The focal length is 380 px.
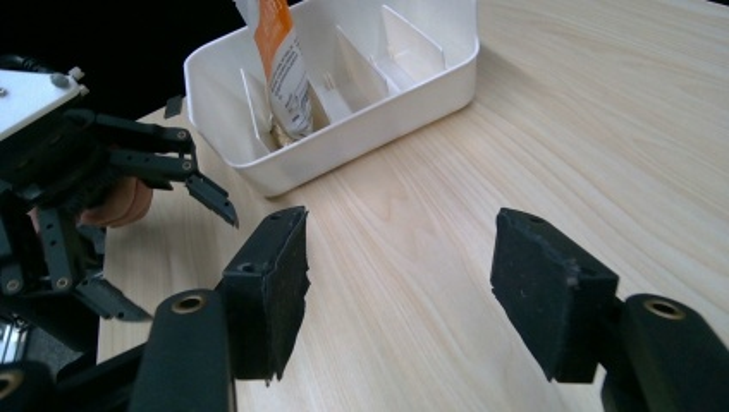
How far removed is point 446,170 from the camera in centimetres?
29.7

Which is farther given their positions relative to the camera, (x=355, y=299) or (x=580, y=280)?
(x=355, y=299)

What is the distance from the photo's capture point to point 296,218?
0.308 ft

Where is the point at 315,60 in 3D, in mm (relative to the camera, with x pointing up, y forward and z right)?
(151, 389, -50)

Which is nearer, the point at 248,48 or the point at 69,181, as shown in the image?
the point at 69,181

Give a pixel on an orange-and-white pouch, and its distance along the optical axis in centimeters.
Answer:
(279, 59), 28.1 centimeters

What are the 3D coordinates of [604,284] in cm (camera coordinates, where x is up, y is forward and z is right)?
(-1.4, 6.8, 4.4)

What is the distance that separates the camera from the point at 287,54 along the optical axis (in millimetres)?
290

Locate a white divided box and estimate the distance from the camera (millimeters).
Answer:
(404,95), 290 millimeters

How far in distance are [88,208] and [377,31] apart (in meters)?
0.306

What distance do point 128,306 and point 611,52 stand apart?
0.424 meters

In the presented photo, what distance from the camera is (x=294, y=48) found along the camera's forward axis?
299 millimetres

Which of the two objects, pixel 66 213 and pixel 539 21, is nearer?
pixel 66 213

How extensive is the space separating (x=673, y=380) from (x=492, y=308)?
0.178m

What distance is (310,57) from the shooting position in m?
0.386

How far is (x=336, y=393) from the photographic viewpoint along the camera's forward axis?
21.4 centimetres

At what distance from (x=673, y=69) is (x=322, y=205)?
306 mm

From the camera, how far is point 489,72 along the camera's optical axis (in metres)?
0.361

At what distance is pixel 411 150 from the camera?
322 millimetres
